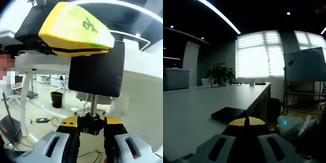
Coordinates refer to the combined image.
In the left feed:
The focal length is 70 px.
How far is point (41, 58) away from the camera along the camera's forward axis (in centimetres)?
8.4

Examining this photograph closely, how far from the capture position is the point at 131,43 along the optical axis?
230.1cm

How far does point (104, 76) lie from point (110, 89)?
1.2 centimetres

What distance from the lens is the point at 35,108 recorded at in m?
1.133

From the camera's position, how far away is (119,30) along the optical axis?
7.066 feet

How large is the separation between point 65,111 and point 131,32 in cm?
362.0

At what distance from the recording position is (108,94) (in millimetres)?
59

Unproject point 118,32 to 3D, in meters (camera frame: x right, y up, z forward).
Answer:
(1.463, 2.091, 2.235)

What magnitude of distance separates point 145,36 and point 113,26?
1487 millimetres

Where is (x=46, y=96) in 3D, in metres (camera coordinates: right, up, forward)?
(-0.986, -0.419, 1.825)

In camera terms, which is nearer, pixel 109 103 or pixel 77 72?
pixel 77 72

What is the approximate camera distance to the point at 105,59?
0.190 feet

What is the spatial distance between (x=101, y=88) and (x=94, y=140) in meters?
0.876

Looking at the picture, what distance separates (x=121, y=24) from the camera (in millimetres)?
1805

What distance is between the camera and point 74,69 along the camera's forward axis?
0.067m

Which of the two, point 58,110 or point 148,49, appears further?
point 148,49

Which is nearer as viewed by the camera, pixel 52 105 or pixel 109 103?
pixel 109 103
